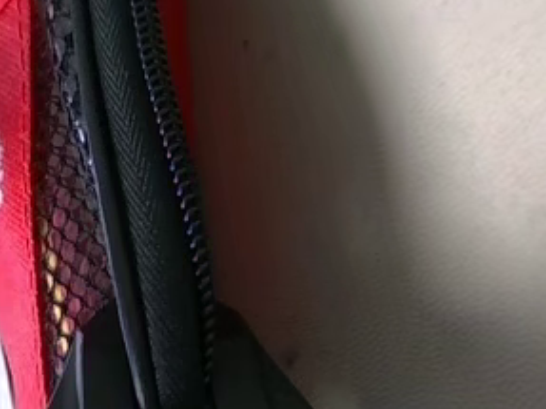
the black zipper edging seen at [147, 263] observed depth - 9.6 cm
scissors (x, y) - no scissors visible
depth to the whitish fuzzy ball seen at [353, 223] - whitish fuzzy ball not visible
